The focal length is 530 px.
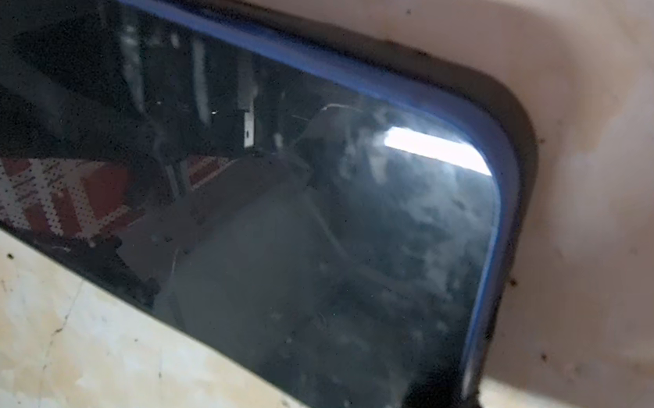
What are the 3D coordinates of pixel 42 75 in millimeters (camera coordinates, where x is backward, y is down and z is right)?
(-118, -25, -55)

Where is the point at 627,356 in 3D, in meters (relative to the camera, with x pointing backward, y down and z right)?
(-0.083, 0.024, 0.051)

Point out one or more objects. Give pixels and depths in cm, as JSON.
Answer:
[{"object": "black case", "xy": [521, 147], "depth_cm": 7.2}]

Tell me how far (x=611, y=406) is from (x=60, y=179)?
0.124 metres

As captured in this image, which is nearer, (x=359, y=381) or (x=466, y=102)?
(x=466, y=102)

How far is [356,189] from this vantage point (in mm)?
86

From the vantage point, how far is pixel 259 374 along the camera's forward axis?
0.125 meters

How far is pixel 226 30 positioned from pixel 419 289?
50 mm

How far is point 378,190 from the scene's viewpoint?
84mm

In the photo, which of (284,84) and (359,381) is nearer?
(284,84)

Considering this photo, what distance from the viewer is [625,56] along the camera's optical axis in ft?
0.208

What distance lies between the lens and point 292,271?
10.4cm

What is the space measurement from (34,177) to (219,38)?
0.236ft

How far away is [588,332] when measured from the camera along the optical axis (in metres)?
0.085

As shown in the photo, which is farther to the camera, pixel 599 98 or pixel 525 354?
pixel 525 354

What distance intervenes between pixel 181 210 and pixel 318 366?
0.132 ft

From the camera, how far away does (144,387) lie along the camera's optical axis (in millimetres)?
177

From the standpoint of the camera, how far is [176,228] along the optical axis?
0.386ft
